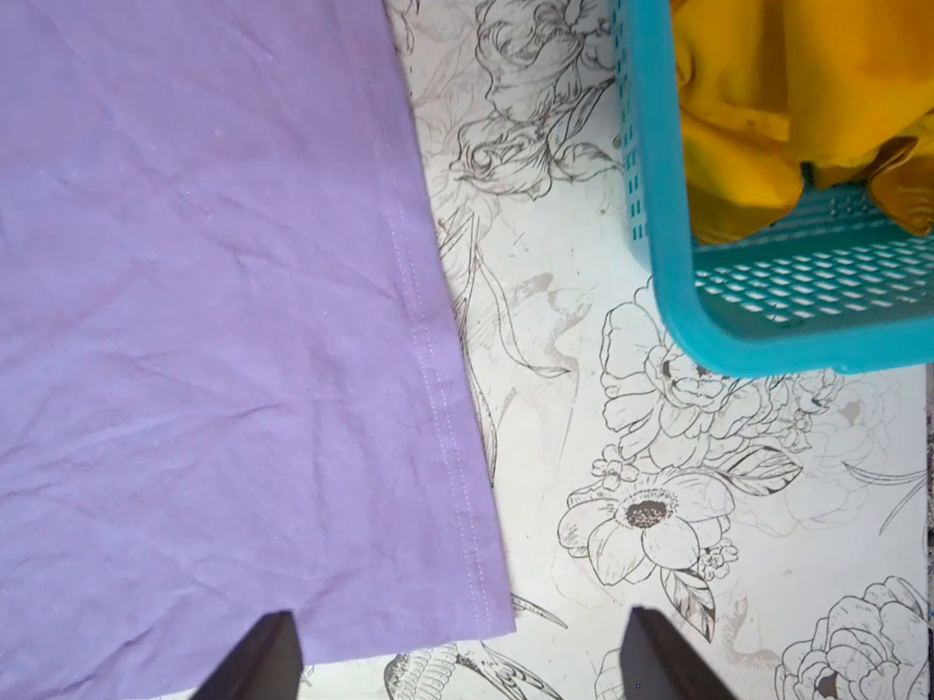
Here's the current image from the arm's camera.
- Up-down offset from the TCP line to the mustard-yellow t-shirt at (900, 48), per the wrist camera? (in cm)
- up 9.2 cm
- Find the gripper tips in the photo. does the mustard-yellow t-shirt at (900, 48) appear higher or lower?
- higher
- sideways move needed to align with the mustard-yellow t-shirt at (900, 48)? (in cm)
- right 14.3 cm
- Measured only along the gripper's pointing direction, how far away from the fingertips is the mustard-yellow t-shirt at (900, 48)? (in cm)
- roughly 13.4 cm
